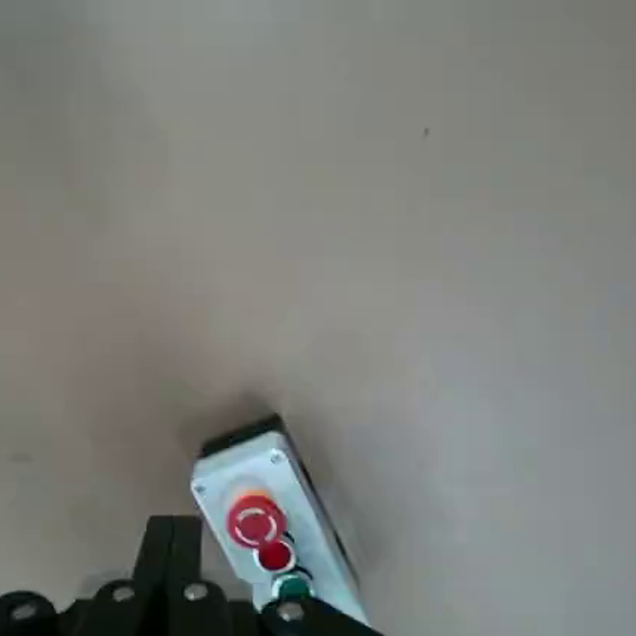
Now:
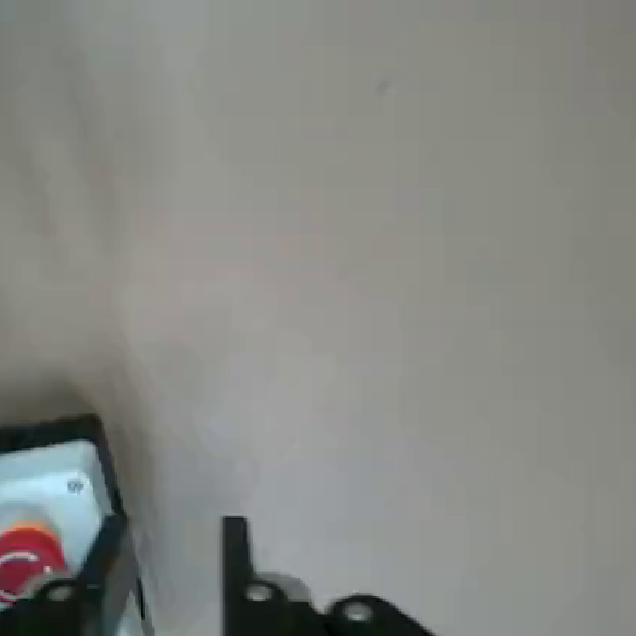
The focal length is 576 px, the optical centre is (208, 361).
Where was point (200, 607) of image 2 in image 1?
[392, 550]
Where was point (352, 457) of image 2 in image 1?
[487, 407]
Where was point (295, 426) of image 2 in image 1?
[431, 392]
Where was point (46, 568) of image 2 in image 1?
[271, 520]
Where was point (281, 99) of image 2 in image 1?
[356, 159]
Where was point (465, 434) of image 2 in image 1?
[585, 368]
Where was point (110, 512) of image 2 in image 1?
[303, 477]
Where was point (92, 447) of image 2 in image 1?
[280, 434]
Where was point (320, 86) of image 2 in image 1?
[382, 141]
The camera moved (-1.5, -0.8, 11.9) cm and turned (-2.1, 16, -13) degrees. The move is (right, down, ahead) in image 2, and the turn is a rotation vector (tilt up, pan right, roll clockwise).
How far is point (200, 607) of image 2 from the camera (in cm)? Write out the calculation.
In image 1: (392, 550)
Lens distortion: small
Corrected for the turn = (392, 550) rotated by (2.1, -16, 13) degrees = (184, 537)
Disparity in y = 537 − 607 = -70 px
Pixels from centre = 537 − 361 = 176 px
Depth = (focal length × move down − pixels from centre × move ahead) ÷ disparity = (576 × (-0.8) − 176 × 11.9) ÷ (-70) = (-460.8 − 2094.4) ÷ (-70) = -2555.2 ÷ (-70) = 36.5 cm
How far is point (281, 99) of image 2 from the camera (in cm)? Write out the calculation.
In image 1: (356, 159)
Lens distortion: small
Corrected for the turn = (356, 159) rotated by (2.1, -16, 13) degrees = (237, 164)
Disparity in y = 164 − 99 = 65 px
Pixels from centre = 164 − 361 = -197 px
Depth = (focal length × move down − pixels from centre × move ahead) ÷ disparity = (576 × (-0.8) − (-197) × 11.9) ÷ 65 = (-460.8 − (-2344.3)) ÷ 65 = 1883.5 ÷ 65 = 29.0 cm
